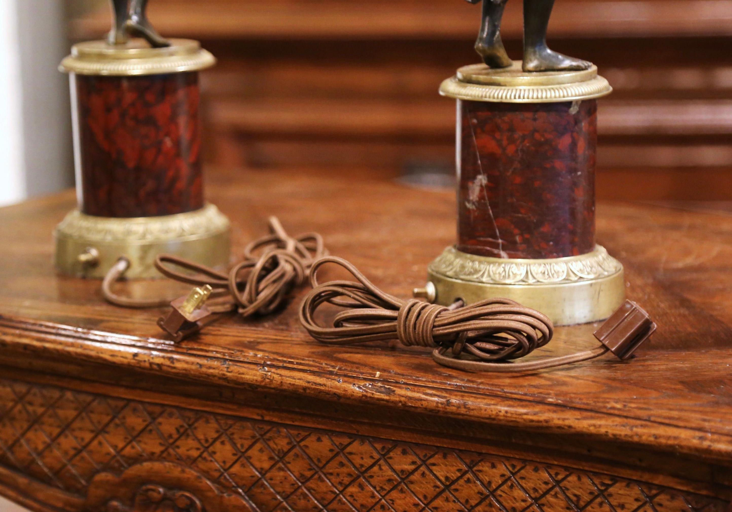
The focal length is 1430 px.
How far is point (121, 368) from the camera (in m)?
0.738
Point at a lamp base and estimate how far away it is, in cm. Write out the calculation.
Position in the image: (534, 283)
Endpoints: (429, 275), (624, 291)
Size in the image = sqrt((624 - 429)^2 + (291 - 275)^2) = 196 px
Physical size: about 10.2 cm
Distance = focal length * physical size / size in the image = 1430 * 10.2 / 196 = 74.4 cm
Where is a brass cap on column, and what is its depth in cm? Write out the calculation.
Position in the image: (523, 84)
Endpoints: (443, 84), (611, 87)
Size in the image = sqrt((611 - 443)^2 + (87 - 84)^2) = 168 px
Physical size: about 8.5 cm
Distance = focal length * physical size / size in the image = 1430 * 8.5 / 168 = 72.4 cm
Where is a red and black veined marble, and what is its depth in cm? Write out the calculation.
Position in the image: (526, 179)
Endpoints: (526, 104), (526, 258)
Size in the image = 258 - 104 = 154 px
Physical size: about 7.9 cm
Distance = focal length * physical size / size in the image = 1430 * 7.9 / 154 = 73.4 cm
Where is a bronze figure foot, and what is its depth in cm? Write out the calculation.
Position in the image: (552, 61)
Endpoints: (523, 58), (591, 66)
Size in the image = sqrt((591 - 523)^2 + (66 - 58)^2) = 68 px
Physical size: about 3.5 cm
Distance = focal length * physical size / size in the image = 1430 * 3.5 / 68 = 73.6 cm
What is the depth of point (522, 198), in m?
0.735
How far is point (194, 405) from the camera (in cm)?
73.2
